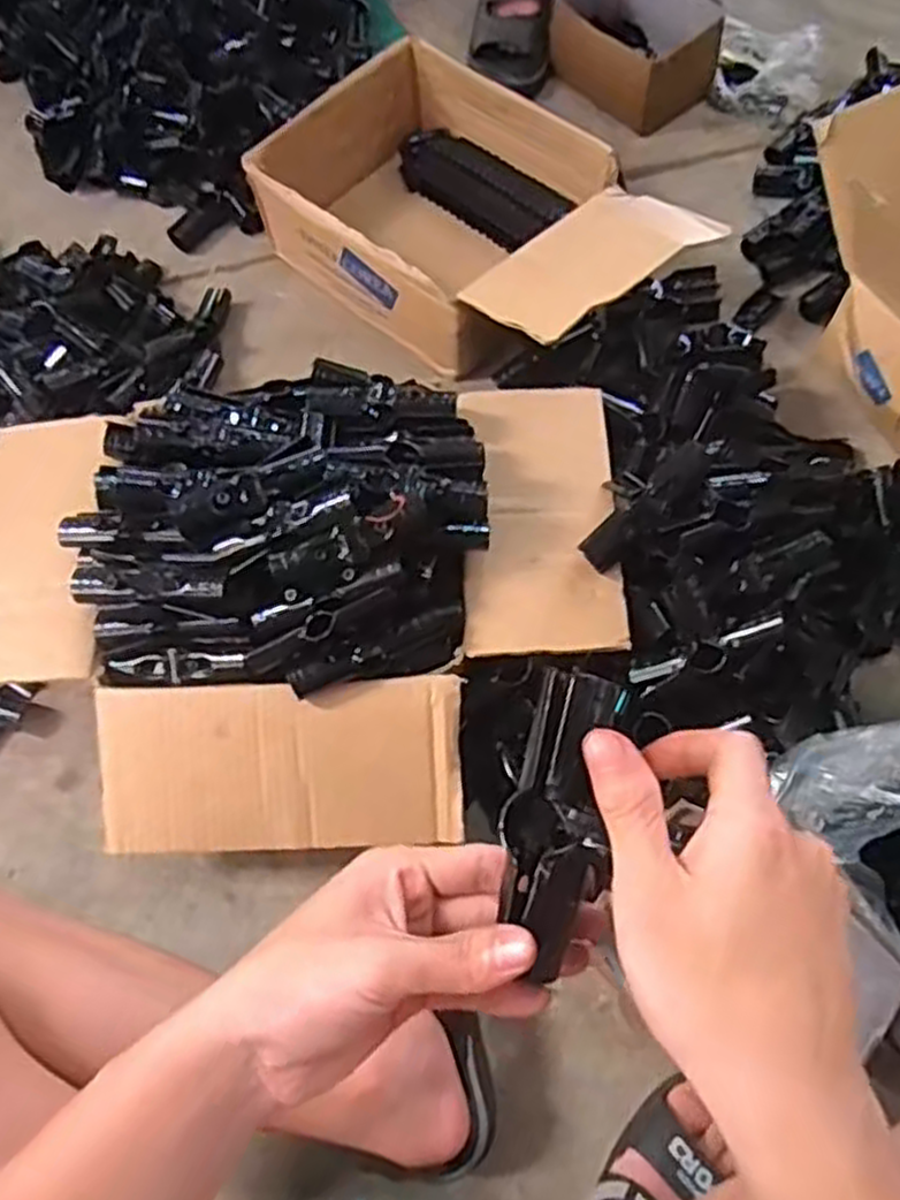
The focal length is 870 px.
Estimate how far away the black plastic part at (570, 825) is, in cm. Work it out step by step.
Endpoints: (574, 669), (540, 985)
Physical size ≈ 12.7 cm
Size in pixels = √((574 − 540)² + (985 − 669)²) = 318 px
Depth = focal length × physical size ÷ size in pixels = 870 × 12.7 ÷ 318 = 34.7 cm
